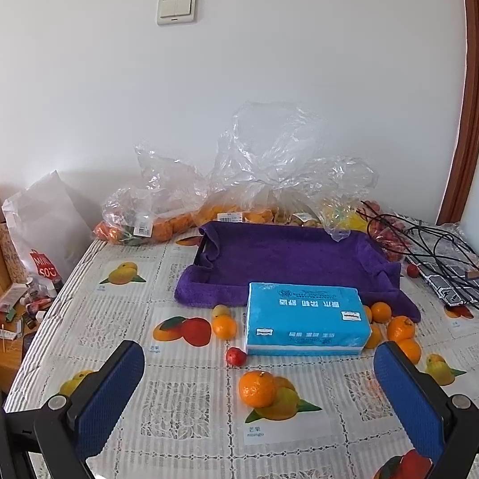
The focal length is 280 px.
(1) If a reach ended at the small orange at (380, 310) instead of the blue tissue pack at (290, 320), which way must the arm go to fix it, left or right?
Solution: Left
(2) If you cut the picture in two and binned the half without the small orange at (380, 310), which half, right or left, did you bin?
Solution: Left
